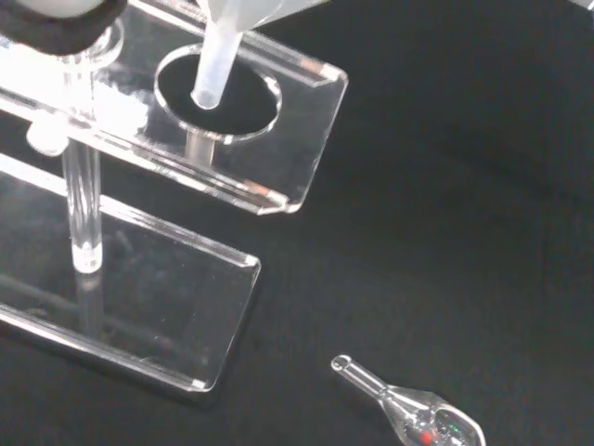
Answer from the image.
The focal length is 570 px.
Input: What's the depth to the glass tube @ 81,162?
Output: About 25.9 cm
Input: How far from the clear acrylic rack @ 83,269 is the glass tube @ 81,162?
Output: About 10.8 cm
